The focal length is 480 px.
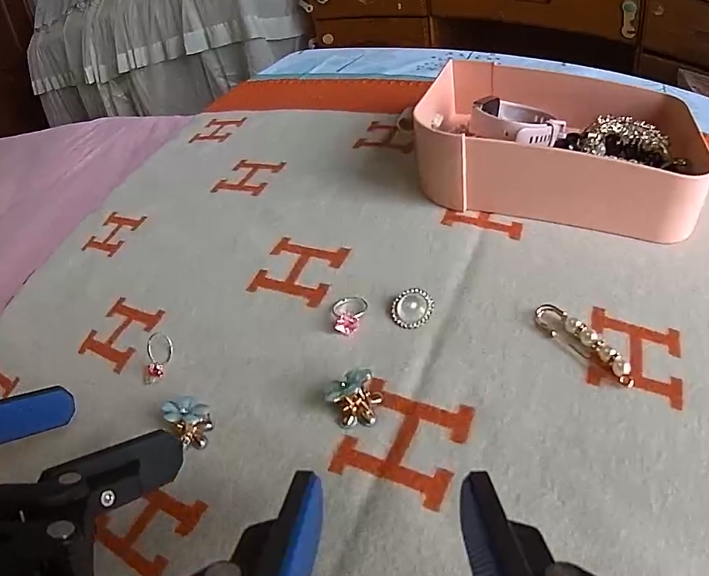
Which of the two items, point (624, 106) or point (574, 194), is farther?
point (624, 106)

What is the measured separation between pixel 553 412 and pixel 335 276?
127 mm

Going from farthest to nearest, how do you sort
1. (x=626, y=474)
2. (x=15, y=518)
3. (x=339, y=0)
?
(x=339, y=0) → (x=626, y=474) → (x=15, y=518)

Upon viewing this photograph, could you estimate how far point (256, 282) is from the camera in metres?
0.252

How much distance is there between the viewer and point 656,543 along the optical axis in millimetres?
123

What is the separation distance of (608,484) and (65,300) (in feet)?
1.085

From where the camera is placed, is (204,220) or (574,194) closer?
(574,194)

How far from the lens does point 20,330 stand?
10.82 inches

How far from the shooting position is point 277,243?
0.900 ft

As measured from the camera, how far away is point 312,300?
0.235 metres

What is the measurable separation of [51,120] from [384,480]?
2.501 metres

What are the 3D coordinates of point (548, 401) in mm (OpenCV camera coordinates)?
(77, 44, 173)

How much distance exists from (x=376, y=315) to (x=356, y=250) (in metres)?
0.049

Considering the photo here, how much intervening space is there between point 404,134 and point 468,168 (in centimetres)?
11.5

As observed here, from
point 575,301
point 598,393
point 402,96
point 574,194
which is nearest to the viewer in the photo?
point 598,393

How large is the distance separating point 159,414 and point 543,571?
0.602ft

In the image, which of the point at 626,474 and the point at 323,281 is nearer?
the point at 626,474

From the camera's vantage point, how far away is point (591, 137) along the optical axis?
0.275 m

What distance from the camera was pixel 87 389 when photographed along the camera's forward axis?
22.2cm

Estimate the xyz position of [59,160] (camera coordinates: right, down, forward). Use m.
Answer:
(-0.638, -0.300, 0.861)

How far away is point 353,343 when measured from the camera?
0.211 m

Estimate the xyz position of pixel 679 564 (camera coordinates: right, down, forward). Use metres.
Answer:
(0.113, 0.092, 0.115)

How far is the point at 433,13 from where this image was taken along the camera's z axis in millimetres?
1017
